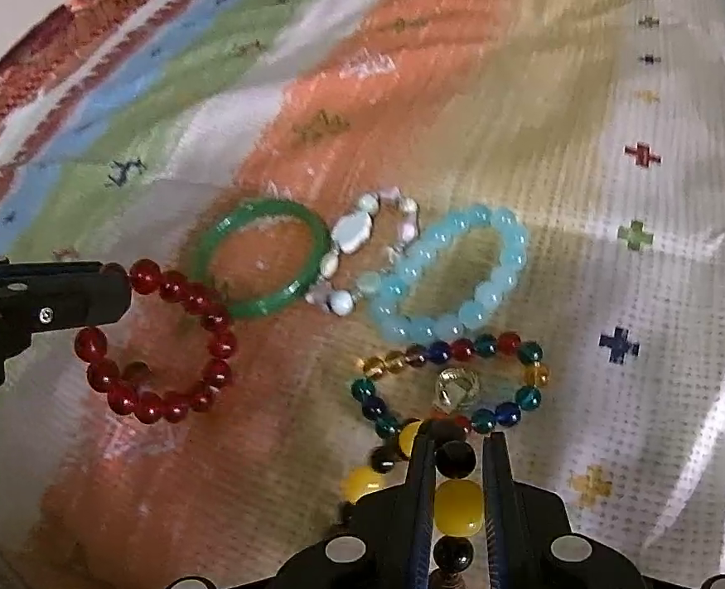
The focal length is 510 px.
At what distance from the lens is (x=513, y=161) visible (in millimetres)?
248

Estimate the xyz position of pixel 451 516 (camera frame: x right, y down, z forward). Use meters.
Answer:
(0.020, 0.052, 0.110)

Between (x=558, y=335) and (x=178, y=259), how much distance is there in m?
0.201

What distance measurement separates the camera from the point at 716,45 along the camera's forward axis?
0.918ft

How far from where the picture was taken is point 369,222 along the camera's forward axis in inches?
9.77

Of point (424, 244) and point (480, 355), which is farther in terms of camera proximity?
point (424, 244)

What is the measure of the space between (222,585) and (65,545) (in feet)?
0.302

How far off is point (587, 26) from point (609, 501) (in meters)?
0.333

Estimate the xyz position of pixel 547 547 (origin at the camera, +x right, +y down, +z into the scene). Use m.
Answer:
(0.028, 0.041, 0.070)

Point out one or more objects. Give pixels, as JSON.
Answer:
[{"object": "yellow-and-black bead bracelet", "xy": [456, 505]}]

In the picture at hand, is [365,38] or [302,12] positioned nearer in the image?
[365,38]

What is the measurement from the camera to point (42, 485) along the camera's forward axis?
0.683 ft

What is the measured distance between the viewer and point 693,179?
21.3cm

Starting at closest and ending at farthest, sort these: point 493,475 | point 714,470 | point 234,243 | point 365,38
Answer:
1. point 493,475
2. point 714,470
3. point 234,243
4. point 365,38

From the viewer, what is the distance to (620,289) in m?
0.192

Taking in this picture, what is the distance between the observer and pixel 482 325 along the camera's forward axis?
201 millimetres

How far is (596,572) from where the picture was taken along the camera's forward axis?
0.202 ft

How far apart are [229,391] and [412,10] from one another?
0.334 m
